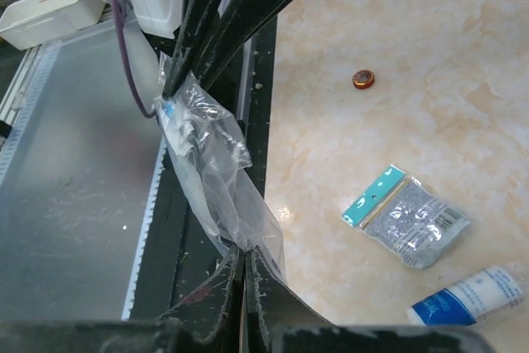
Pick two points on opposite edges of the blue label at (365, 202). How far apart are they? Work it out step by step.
Real size ≈ 7.8 cm
Edges: (346, 222), (399, 169)
Apparent size = √((399 - 346)² + (222 - 169)²) = 75 px
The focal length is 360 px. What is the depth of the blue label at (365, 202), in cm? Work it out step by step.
Depth = focal length · real size / apparent size = 360 · 7.8 / 75 = 37.4 cm
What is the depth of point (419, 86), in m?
0.418
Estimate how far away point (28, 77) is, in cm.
79.4
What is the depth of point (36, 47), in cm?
84.9
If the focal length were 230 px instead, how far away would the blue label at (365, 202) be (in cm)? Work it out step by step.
Depth = focal length · real size / apparent size = 230 · 7.8 / 75 = 23.9 cm
